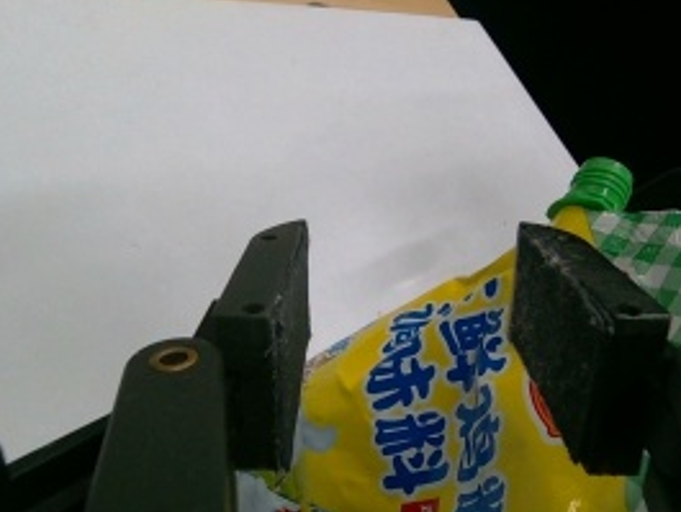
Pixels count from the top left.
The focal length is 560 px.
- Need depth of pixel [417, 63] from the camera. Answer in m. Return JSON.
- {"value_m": 0.514}
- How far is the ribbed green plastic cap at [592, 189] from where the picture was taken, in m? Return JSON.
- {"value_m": 0.156}
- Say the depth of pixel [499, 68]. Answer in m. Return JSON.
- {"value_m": 0.612}
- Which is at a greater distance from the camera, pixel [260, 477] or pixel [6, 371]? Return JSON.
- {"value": "pixel [6, 371]"}
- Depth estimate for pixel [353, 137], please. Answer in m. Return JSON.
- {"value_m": 0.408}
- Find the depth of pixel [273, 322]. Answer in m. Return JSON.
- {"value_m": 0.080}
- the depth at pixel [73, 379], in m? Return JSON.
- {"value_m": 0.226}
